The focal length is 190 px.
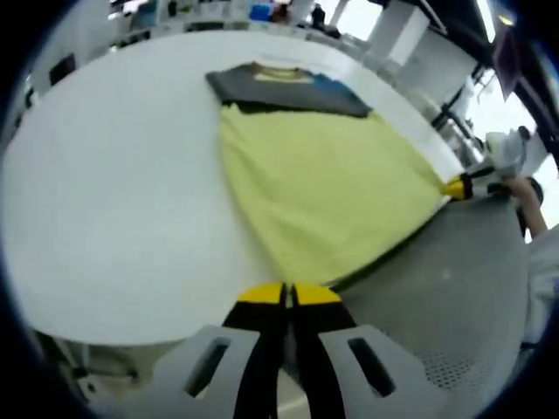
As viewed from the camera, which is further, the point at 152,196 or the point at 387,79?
the point at 387,79

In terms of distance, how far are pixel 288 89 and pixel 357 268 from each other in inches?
12.78

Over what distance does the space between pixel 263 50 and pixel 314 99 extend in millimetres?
384

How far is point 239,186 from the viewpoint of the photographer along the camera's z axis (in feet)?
0.567

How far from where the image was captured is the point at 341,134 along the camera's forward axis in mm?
276

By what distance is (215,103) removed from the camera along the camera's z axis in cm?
23.9

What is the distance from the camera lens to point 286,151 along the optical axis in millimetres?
215

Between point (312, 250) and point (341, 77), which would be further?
point (341, 77)

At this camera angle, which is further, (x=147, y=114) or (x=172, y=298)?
(x=147, y=114)

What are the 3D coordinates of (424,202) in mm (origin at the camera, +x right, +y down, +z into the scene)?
(232, -2, 249)

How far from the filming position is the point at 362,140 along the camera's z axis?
285 millimetres

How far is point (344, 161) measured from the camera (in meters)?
0.239

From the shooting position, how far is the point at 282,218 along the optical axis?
0.534 ft

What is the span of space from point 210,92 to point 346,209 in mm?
281

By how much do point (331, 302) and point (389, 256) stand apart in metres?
0.151

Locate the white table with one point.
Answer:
(114,202)

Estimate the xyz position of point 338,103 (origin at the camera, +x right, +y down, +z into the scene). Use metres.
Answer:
(0.108, -0.211, 0.337)

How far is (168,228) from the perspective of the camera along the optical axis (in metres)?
0.137
